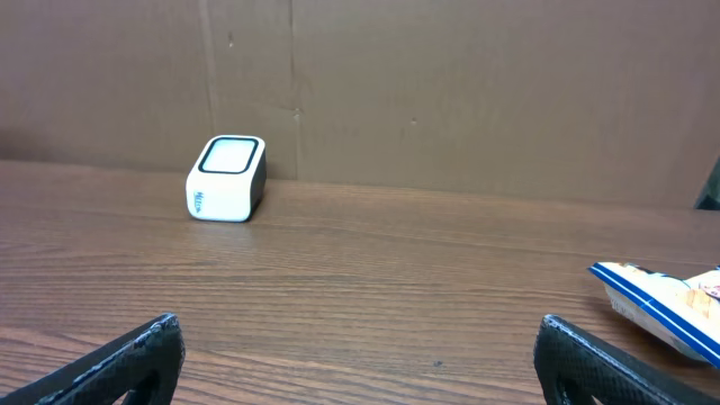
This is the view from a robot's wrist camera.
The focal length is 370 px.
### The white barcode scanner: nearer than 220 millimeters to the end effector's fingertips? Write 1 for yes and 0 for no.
0

